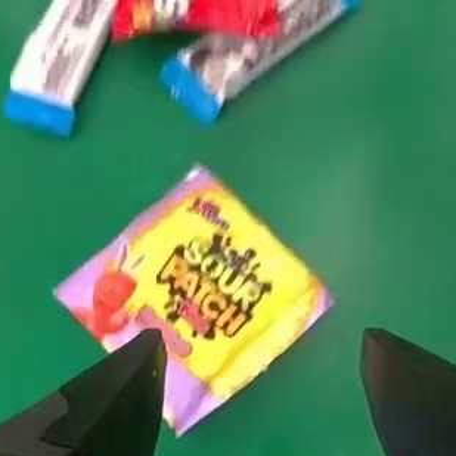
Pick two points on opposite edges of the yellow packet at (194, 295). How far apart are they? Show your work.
True size ≈ 7.8 cm
Edge pixels: (131, 223), (261, 372)
Size in pixels = √((261 - 131)² + (372 - 223)²) = 198 px
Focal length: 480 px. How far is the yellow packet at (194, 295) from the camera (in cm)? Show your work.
Distance = focal length × true size / size in pixels = 480 × 7.8 / 198 = 18.9 cm
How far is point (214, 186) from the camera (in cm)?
19.7
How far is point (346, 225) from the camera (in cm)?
19.5
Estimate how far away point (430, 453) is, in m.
0.078
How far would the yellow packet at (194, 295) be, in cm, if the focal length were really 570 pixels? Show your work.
Distance = focal length × true size / size in pixels = 570 × 7.8 / 198 = 22.5 cm
